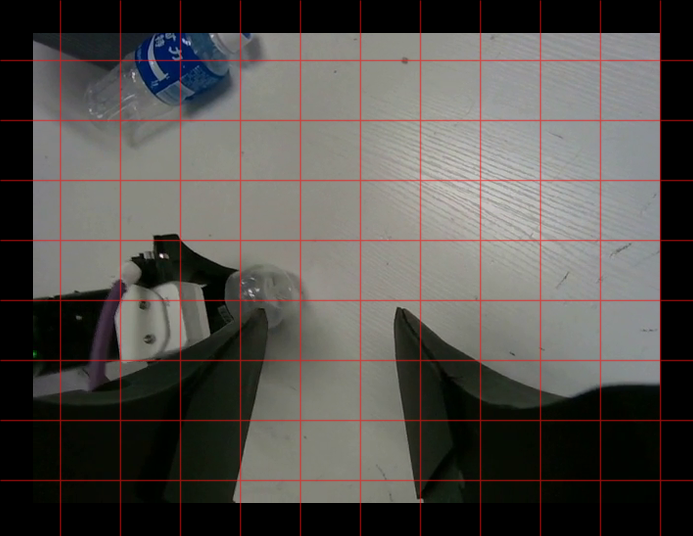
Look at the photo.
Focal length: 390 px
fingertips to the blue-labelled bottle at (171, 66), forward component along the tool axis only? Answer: Around 12.3 inches forward.
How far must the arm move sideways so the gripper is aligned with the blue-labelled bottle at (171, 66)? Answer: 6.6 inches left.
